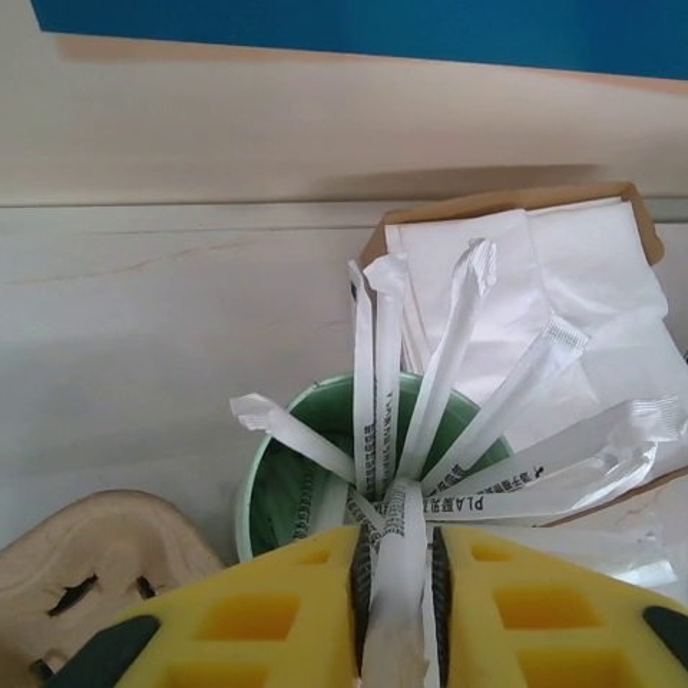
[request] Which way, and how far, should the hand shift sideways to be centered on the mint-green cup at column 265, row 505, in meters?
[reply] Left: 0.048 m
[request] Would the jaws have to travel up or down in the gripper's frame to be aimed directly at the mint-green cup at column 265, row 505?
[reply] Down
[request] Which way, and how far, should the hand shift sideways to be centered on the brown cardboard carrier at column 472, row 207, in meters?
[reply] Right: 0.050 m
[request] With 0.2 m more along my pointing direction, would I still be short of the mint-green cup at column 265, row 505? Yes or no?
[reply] No
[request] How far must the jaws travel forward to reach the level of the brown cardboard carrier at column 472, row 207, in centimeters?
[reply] 31.4 cm
